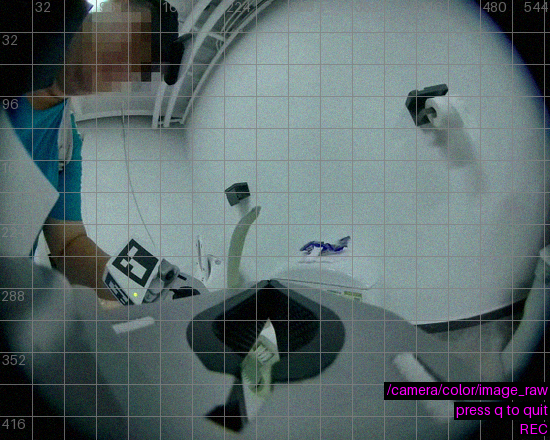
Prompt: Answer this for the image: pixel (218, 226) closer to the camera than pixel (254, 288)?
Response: No.

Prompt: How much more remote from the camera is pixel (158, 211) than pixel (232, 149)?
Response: Roughly 0.38 m farther from the camera.

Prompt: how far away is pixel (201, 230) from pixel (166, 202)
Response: Roughly 0.60 m.

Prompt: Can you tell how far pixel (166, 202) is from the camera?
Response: Its depth is about 1.38 m.

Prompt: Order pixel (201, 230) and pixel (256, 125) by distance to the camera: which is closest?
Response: It's pixel (256, 125).

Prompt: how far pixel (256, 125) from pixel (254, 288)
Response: Around 0.92 m, point to point.

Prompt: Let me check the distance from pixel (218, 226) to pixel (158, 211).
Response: They're about 0.86 m apart.

